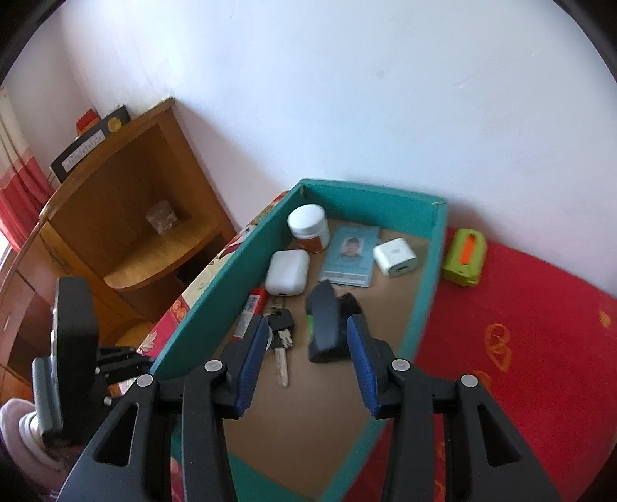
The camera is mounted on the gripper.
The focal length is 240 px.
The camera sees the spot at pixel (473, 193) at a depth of 220 mm.
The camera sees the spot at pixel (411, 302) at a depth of 221 mm.
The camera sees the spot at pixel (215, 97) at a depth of 328 mm.
